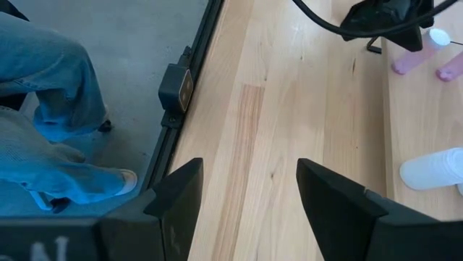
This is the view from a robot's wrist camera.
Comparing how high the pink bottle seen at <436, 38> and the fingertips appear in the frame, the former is higher.
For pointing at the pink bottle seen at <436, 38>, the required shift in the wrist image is up.
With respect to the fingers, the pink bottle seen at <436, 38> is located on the right.
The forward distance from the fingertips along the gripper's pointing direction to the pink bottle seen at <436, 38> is 19.8 cm.
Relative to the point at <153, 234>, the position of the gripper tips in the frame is higher.
